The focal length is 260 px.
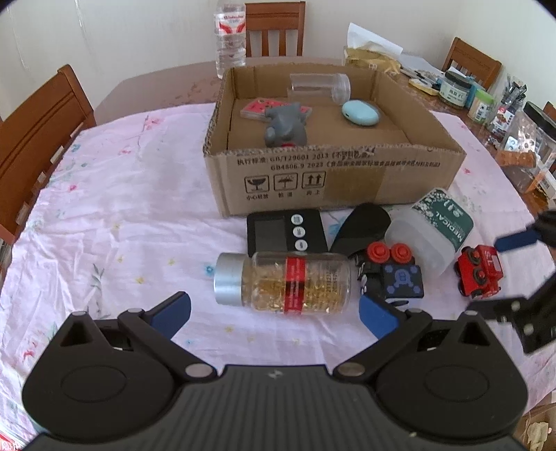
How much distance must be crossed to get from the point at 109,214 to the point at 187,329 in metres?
0.162

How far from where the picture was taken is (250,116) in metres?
0.326

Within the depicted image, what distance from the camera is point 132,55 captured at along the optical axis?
927mm

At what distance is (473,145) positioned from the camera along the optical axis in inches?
13.87

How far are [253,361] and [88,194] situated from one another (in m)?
0.282

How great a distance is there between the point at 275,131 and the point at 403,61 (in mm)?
1214

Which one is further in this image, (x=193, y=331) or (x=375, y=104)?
(x=375, y=104)

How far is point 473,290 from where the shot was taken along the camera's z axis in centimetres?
17.9

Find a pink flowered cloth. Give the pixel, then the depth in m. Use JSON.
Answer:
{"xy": [121, 207], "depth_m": 0.251}

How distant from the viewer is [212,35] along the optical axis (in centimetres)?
94.7

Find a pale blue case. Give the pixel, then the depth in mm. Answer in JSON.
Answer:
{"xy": [360, 113], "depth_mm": 315}

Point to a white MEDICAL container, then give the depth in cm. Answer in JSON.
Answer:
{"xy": [431, 228], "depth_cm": 19.0}

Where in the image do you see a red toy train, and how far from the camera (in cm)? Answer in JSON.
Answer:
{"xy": [481, 271], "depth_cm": 18.1}

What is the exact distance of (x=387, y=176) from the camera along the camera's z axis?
0.712 ft

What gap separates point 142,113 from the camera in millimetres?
377

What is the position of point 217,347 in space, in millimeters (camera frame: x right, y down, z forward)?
(-43, 85, 177)

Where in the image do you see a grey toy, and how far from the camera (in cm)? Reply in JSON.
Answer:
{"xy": [286, 126], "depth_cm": 22.6}

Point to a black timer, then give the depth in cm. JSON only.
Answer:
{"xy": [286, 232], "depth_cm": 22.8}

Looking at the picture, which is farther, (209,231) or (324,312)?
(209,231)

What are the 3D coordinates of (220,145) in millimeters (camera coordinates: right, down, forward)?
(-53, -87, 241)

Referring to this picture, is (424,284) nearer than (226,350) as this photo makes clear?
No

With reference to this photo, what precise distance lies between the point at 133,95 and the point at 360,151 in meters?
0.522

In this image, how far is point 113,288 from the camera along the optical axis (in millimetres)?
197
